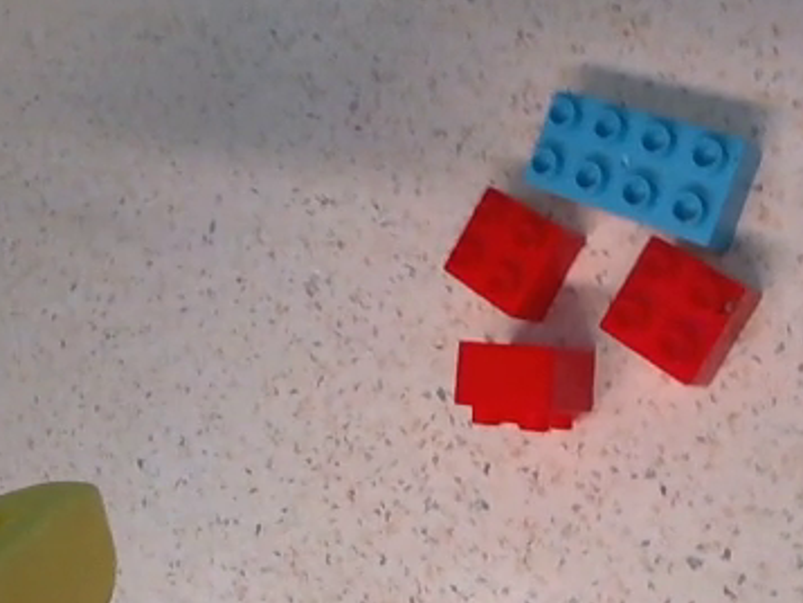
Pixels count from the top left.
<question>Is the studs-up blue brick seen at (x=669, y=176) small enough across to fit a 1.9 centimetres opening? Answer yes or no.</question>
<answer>No</answer>
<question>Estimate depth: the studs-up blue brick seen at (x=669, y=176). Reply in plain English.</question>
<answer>The studs-up blue brick seen at (x=669, y=176) is at a depth of 25 centimetres.</answer>
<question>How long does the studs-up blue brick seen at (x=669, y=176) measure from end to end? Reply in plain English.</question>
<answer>The object referred to as the studs-up blue brick seen at (x=669, y=176) is roughly 6 centimetres long.</answer>
